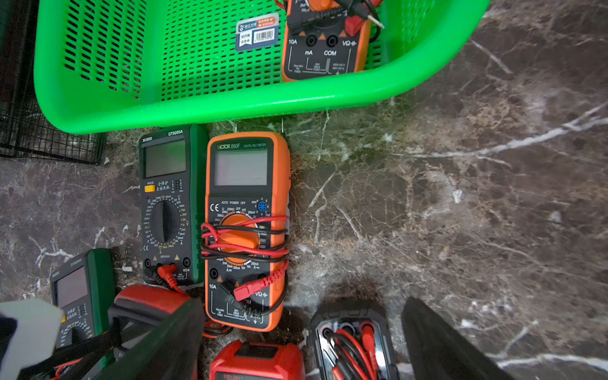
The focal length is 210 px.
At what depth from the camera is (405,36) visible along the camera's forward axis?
18.5 cm

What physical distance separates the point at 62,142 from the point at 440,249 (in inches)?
21.60

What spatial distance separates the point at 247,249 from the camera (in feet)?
0.595

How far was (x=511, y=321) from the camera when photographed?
172mm

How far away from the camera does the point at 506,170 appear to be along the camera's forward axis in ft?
0.585

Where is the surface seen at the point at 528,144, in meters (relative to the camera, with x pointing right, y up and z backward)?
(0.187, 0.036, -0.176)

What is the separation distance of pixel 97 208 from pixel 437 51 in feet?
1.420

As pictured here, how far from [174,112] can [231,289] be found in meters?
0.145

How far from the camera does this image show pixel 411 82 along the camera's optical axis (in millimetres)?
114

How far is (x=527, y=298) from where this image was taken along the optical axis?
17.0 centimetres

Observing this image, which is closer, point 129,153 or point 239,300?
point 239,300

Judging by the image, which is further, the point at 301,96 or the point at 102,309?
the point at 102,309

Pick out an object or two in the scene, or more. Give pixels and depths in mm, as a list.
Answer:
- green basket [229, 101]: 141 mm
- orange multimeter [324, 42]: 189 mm

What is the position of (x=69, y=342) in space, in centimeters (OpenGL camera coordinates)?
(-28.7, -17.5, -26.3)

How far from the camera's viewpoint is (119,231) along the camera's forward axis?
0.977ft

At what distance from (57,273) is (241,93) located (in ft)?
1.194

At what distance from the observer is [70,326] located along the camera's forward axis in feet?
0.874

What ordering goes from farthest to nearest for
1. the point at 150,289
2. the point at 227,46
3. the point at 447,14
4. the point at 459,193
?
1. the point at 227,46
2. the point at 150,289
3. the point at 459,193
4. the point at 447,14
